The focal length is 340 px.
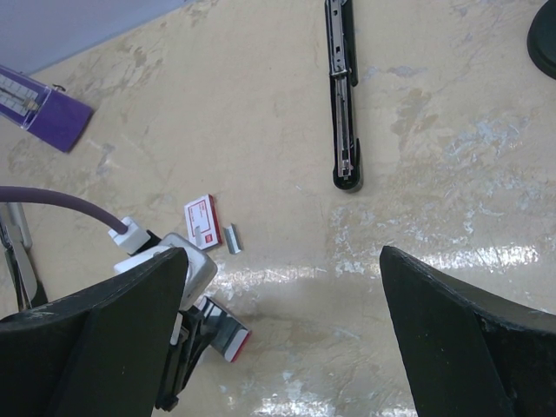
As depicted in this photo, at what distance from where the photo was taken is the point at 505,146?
1.063ft

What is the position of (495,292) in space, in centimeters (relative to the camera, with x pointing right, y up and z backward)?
(18.4, -6.9, -29.5)

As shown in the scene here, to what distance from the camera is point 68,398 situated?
0.231ft

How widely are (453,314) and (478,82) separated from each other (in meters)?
0.349

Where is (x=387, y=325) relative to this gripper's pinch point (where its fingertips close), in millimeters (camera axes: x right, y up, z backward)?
(98, -88, -173)

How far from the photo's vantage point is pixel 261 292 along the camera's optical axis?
1.251 ft

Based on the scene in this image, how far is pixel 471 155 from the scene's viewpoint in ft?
1.095

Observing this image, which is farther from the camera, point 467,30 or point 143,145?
point 143,145

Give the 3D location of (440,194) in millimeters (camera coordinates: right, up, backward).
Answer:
(153, 19, -336)

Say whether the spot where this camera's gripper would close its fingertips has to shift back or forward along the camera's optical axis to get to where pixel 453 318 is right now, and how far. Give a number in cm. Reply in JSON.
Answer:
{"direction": "back", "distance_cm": 6.4}

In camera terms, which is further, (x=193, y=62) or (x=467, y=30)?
(x=193, y=62)

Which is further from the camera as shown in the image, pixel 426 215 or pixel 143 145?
pixel 143 145

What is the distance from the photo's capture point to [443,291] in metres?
0.093

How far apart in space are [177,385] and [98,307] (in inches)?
9.81

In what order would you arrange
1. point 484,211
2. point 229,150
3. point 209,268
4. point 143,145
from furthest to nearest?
point 143,145, point 229,150, point 484,211, point 209,268

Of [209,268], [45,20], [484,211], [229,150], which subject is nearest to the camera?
[209,268]

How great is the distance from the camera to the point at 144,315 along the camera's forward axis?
106 millimetres

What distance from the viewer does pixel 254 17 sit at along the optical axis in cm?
50.7

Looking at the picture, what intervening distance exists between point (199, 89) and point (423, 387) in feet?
1.649

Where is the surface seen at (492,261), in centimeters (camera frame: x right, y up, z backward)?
(18.5, -4.2, -30.2)

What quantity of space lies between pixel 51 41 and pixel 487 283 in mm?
868

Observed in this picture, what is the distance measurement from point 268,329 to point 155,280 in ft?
0.895

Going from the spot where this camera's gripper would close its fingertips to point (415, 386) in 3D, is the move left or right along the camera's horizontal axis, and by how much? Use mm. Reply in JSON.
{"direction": "right", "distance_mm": 44}

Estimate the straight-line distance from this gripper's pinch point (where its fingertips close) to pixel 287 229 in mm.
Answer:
240

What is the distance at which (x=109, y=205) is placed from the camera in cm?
51.8

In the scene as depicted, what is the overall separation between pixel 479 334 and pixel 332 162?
329 mm

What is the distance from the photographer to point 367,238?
1.155 feet
